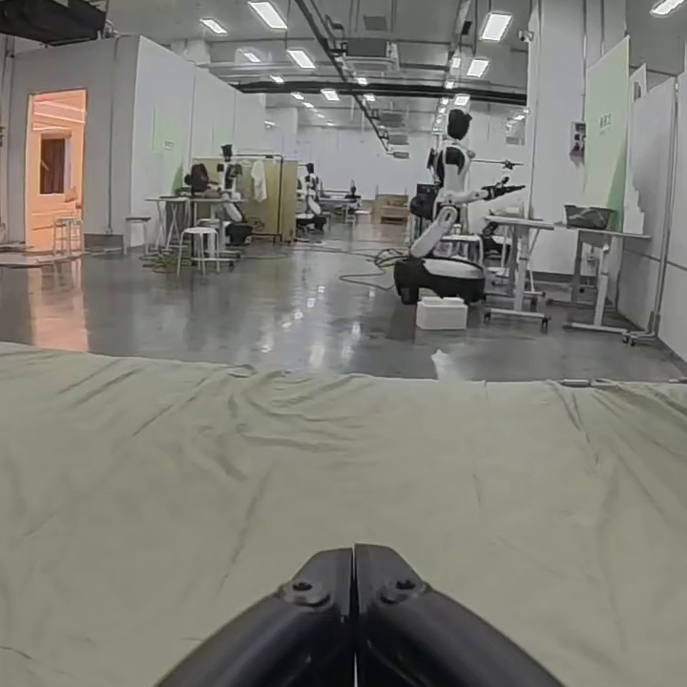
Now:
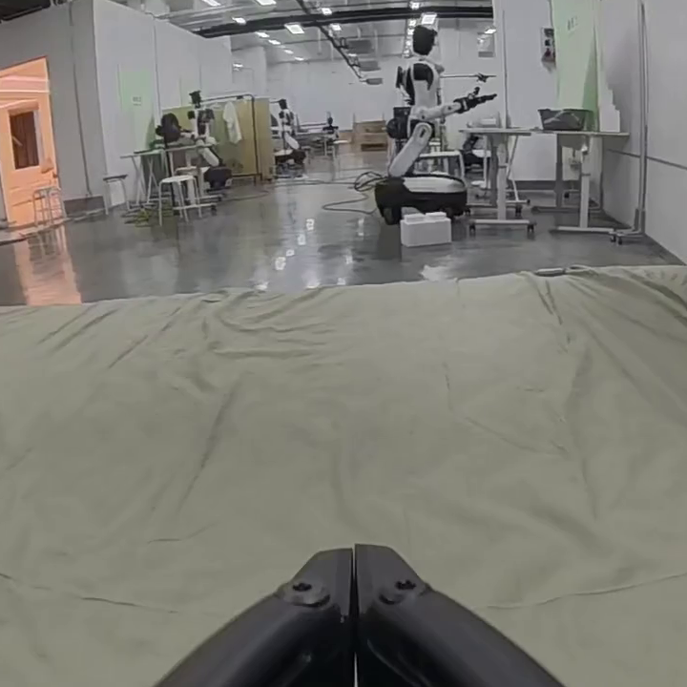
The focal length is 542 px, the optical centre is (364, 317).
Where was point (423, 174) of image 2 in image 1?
[443, 256]
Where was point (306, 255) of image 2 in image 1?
[315, 324]
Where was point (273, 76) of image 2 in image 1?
[303, 139]
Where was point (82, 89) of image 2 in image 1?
[117, 125]
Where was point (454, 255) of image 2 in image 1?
[467, 342]
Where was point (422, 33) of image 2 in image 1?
[457, 117]
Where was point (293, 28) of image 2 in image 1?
[328, 93]
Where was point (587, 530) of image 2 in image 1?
[614, 661]
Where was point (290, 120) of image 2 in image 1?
[315, 185]
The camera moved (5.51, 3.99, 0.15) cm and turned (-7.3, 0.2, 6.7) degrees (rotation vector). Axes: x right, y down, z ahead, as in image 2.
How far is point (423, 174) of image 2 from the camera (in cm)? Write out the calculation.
In image 1: (443, 256)
Lens distortion: small
With the camera's turn undone = (443, 256) rotated by (7.3, -0.2, -6.7) degrees = (431, 176)
Shift in x = 431 - 423 = 8 px, too small to triangulate
Depth by eye ≈ 417.3 cm
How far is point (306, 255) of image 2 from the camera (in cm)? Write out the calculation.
In image 1: (315, 324)
Lens distortion: small
With the camera's turn undone = (315, 324) rotated by (7.3, -0.2, -6.7) degrees = (310, 261)
Shift in y = 261 - 255 = 6 px, too small to triangulate
Depth by eye ≈ 359.6 cm
